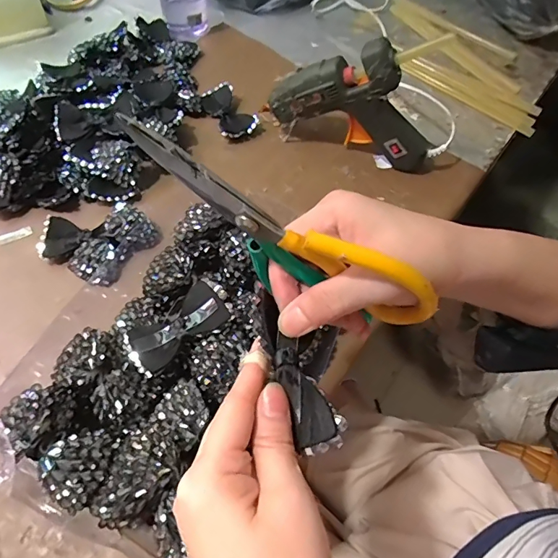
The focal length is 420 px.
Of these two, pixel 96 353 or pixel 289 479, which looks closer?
pixel 289 479

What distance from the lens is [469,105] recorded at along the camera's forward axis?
2.040ft

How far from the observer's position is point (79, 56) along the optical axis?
568mm

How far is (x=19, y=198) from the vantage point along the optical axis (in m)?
0.462

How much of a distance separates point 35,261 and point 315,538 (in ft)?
1.310

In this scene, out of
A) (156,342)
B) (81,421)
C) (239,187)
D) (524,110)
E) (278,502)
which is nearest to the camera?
(278,502)

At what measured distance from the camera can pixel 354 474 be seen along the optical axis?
506mm

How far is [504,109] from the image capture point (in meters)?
0.619

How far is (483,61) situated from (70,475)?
2.523ft

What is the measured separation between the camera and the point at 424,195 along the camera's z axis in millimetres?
509

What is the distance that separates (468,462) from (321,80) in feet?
1.447

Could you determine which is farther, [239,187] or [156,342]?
[239,187]

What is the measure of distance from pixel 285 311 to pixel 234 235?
0.189 meters

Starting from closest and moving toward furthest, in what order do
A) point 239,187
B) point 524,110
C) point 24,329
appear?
point 24,329, point 239,187, point 524,110

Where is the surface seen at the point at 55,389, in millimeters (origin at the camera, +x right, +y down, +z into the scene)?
(-175, 86, 330)

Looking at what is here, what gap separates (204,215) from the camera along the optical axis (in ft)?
1.348

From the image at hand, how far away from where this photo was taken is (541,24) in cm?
67.1

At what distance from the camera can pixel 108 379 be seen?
332mm

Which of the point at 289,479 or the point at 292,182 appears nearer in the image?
the point at 289,479

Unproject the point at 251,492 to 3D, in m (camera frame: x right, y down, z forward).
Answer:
(-0.012, 0.092, 0.181)

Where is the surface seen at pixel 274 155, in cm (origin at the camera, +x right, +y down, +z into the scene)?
(-0.6, -15.8, 54.2)

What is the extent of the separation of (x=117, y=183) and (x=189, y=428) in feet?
0.972

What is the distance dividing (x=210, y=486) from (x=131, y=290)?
282 millimetres
